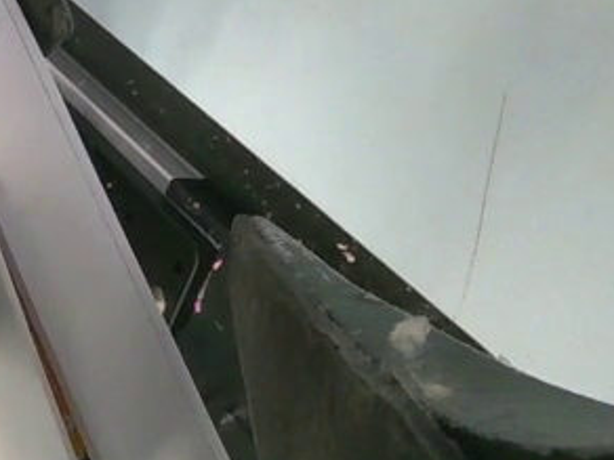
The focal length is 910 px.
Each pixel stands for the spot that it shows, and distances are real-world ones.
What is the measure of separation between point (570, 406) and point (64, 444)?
8.2 cm

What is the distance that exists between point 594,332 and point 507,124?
6.7 cm

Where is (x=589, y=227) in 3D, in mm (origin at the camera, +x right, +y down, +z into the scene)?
(79, -2, 293)

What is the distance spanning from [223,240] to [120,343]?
249 millimetres

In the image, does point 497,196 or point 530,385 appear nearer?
point 530,385

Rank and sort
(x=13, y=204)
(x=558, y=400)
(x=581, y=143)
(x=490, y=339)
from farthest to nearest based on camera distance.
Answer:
(x=490, y=339)
(x=581, y=143)
(x=13, y=204)
(x=558, y=400)

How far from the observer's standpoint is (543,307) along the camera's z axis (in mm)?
303

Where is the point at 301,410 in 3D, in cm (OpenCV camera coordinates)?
(-0.1, 1.9, 10.2)

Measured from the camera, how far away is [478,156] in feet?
1.033

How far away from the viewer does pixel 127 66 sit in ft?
1.431

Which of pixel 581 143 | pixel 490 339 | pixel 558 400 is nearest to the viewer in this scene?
pixel 558 400

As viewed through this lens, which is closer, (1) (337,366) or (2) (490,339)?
(1) (337,366)

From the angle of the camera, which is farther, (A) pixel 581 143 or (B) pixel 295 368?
(A) pixel 581 143

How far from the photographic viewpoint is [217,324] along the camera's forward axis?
392 mm

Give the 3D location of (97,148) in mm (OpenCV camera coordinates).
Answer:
(-104, -40, 440)

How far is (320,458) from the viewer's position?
0.313ft

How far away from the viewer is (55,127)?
5.72 inches

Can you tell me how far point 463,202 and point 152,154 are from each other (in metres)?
0.161

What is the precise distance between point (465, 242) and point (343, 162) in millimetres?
56

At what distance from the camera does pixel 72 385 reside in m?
0.140

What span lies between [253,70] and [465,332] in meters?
0.135

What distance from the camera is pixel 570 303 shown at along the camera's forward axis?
0.977ft

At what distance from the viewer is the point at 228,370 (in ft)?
1.272
